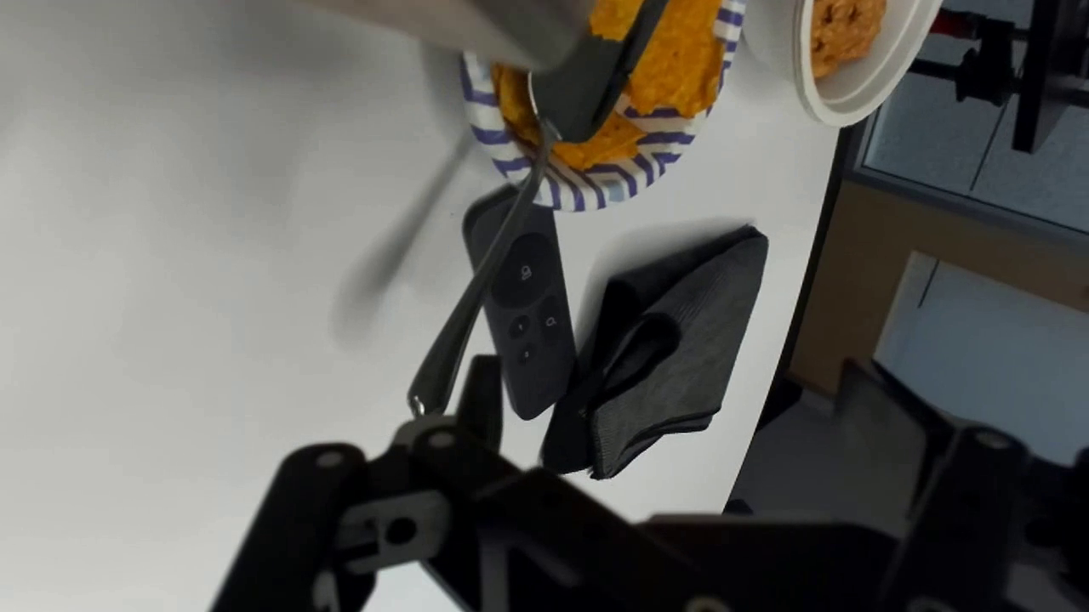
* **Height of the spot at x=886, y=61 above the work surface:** 5 cm.
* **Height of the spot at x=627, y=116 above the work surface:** 2 cm.
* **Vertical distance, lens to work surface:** 21 cm.
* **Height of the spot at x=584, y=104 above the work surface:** 3 cm.
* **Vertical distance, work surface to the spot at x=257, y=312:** 0 cm.
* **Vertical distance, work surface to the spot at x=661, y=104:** 3 cm.
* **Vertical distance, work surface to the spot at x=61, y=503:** 0 cm.
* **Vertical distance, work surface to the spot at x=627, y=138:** 3 cm.
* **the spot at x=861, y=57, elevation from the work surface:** 4 cm.
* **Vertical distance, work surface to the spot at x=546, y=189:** 4 cm.
